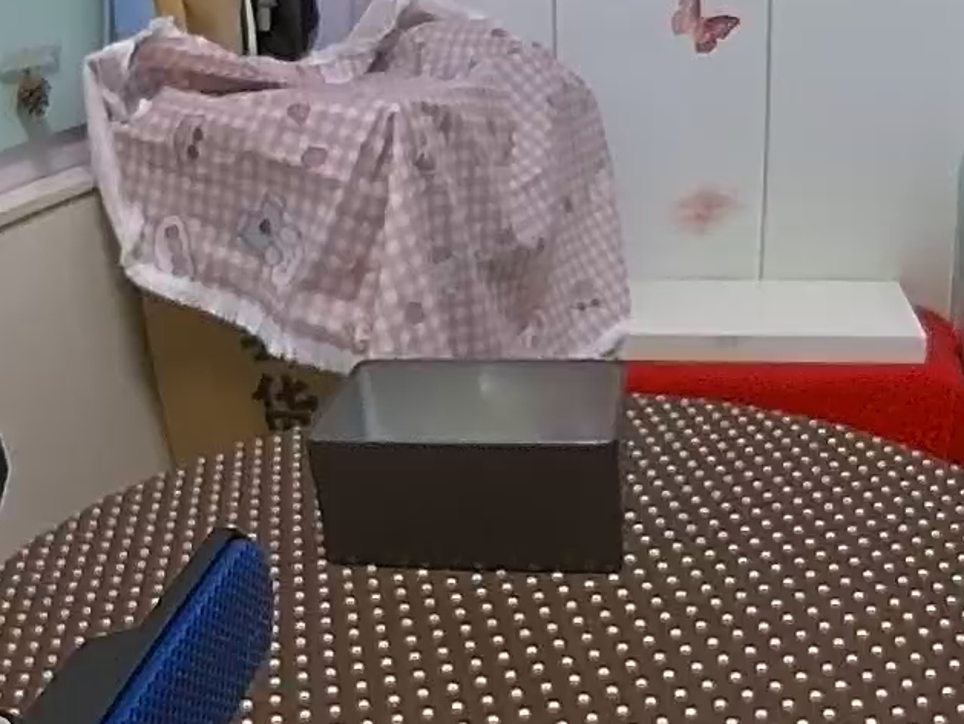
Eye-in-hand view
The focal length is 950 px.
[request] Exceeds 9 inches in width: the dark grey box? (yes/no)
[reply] No
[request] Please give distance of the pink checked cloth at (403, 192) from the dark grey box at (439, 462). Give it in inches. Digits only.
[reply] 27.5
